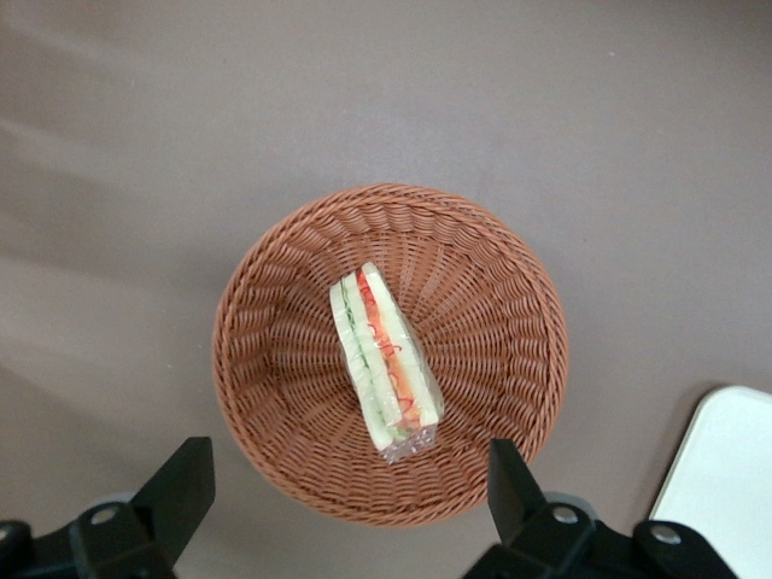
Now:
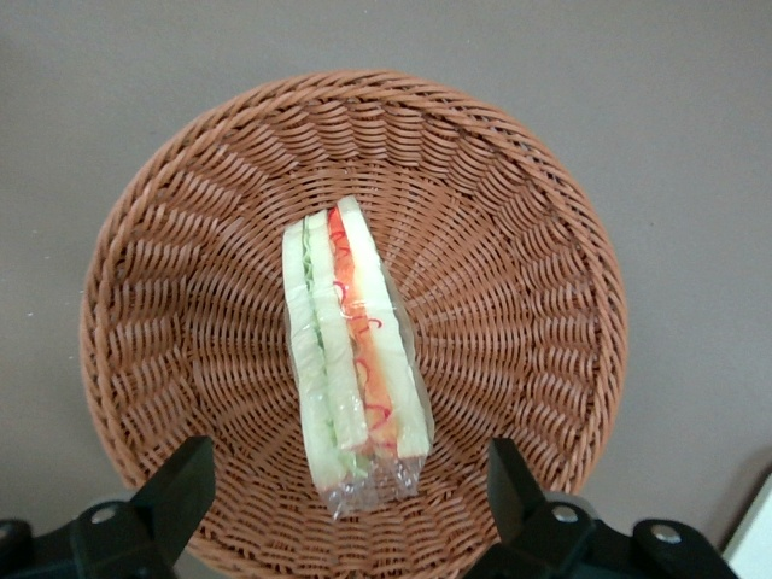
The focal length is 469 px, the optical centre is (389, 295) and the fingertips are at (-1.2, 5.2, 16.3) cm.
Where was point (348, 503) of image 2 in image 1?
[396, 455]
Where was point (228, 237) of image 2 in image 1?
[292, 297]
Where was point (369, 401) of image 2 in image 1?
[400, 396]
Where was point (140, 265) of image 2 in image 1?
[242, 327]
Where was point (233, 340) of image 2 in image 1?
[306, 365]
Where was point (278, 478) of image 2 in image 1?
[349, 451]
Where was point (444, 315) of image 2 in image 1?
[444, 328]
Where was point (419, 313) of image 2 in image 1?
[427, 329]
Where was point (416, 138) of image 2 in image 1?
[407, 217]
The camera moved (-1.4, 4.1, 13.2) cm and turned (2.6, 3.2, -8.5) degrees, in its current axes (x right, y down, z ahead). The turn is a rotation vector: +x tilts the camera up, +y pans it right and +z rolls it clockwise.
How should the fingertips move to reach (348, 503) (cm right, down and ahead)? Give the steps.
In image 1: (396, 455)
Lens distortion: small
With the camera's turn undone = (396, 455) rotated by (-2.6, -3.2, 8.5) degrees = (344, 477)
Shift in y = 477 - 503 = -26 px
Pixels from centre = 477 - 295 = 182 px
Depth = (focal length * move down - pixels from centre * move ahead) / shift = (469 * 4.1 - 182 * 13.2) / (-26) = (1922.9 - 2402.4) / (-26) = -479.5 / (-26) = 18.4 cm
Right of the camera = (x - centre x) * depth / focal length = (348 - 389) * 18.4 / 469 = -1.6 cm
Down from the camera = (y - centre y) * depth / focal length = (503 - 295) * 18.4 / 469 = 8.2 cm
From the fingertips = (right, down, depth) - fingertips = (-1.6, 8.2, 18.4) - (-1.2, 5.2, 16.3) = (-0.4, 3.0, 2.1) cm
Between the fingers? no
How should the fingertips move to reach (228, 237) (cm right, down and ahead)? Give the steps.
In image 1: (292, 297)
Lens distortion: small
With the camera's turn undone = (292, 297) rotated by (-2.6, -3.2, 8.5) degrees = (264, 302)
Shift in y = 302 - 237 = 65 px
Pixels from centre = 302 - 295 = 7 px
Depth = (focal length * move down - pixels from centre * move ahead) / shift = (469 * 4.1 - 7 * 13.2) / 65 = (1922.9 - 92.4) / 65 = 1830.5 / 65 = 28.2 cm
Right of the camera = (x - centre x) * depth / focal length = (228 - 389) * 28.2 / 469 = -9.7 cm
Down from the camera = (y - centre y) * depth / focal length = (237 - 295) * 28.2 / 469 = -3.5 cm
From the fingertips = (right, down, depth) - fingertips = (-9.7, -3.5, 28.2) - (-1.2, 5.2, 16.3) = (-8.5, -8.7, 11.9) cm
Between the fingers? no
